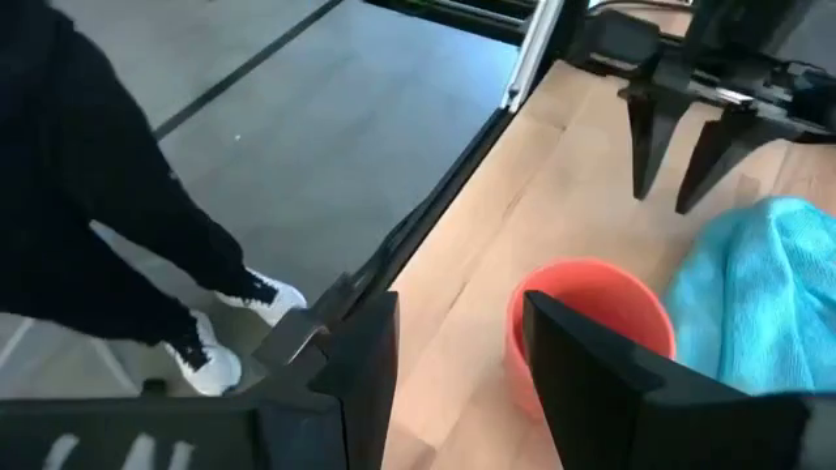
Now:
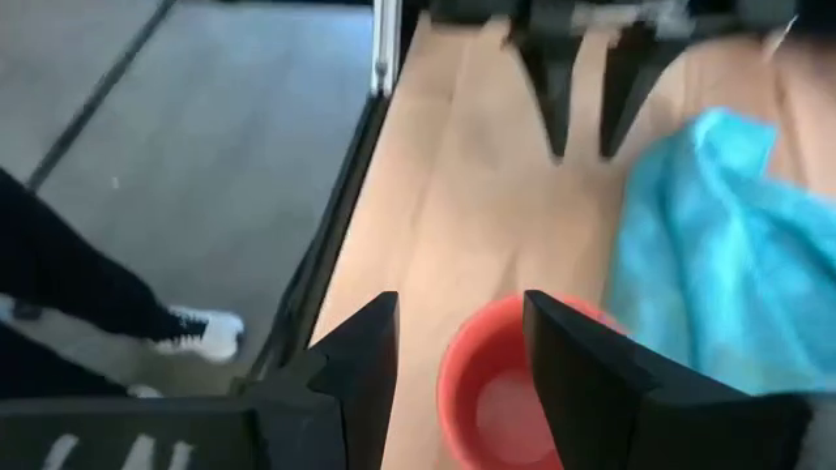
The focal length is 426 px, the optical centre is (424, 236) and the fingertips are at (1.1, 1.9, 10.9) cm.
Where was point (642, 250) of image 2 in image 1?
[695, 288]
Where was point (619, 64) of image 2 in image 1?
[715, 135]
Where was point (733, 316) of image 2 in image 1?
[764, 360]
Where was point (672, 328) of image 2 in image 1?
[704, 351]
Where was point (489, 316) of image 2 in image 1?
[565, 272]
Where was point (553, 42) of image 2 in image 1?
[667, 99]
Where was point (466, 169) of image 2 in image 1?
[560, 188]
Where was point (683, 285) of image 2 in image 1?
[724, 322]
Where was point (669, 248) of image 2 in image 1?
[720, 292]
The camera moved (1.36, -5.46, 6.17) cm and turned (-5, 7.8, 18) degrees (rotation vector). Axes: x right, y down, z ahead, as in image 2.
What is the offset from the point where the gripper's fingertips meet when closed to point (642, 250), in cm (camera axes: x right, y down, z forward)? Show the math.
Same point in image 1: (695, 288)
Lens distortion: small
Without the rotation = (695, 288) rotated by (5, -7.8, -18) degrees = (618, 177)
Shift in y = 177 - 250 = -73 px
Pixels from centre = 177 - 236 = -59 px
Depth = (focal length × move down - pixels from centre × move ahead) / shift = (426 × (-5.46) - (-59) × 6.17) / (-73) = (-2325.96 - (-364.03)) / (-73) = -1961.93 / (-73) = 26.9 cm
Right of the camera = (x - centre x) × depth / focal length = (642 - 424) × 26.9 / 426 = 13.8 cm
Down from the camera = (y - centre y) × depth / focal length = (250 - 236) × 26.9 / 426 = 0.9 cm
Offset = (right, down, depth) - fingertips = (13.8, 0.9, 26.9) - (1.1, 1.9, 10.9) = (12.7, -1.0, 16.0) cm
If I closed now, would that point be between the fingertips? no
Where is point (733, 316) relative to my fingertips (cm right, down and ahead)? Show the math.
Same point in image 1: (764, 360)
Lens distortion: small
Without the rotation = (764, 360) rotated by (5, -7.8, -18) degrees = (689, 221)
Shift in y = 221 - 316 = -95 px
Pixels from centre = 221 - 236 = -15 px
Depth = (focal length × move down - pixels from centre × move ahead) / shift = (426 × (-5.46) - (-15) × 6.17) / (-95) = (-2325.96 - (-92.55)) / (-95) = -2233.41 / (-95) = 23.5 cm
Right of the camera ≈ 17.3 cm
Down from the camera ≈ 4.5 cm
Offset = (right, down, depth) - fingertips = (17.3, 4.5, 23.5) - (1.1, 1.9, 10.9) = (16.2, 2.6, 12.6) cm
If I closed now, would that point be between the fingertips? no
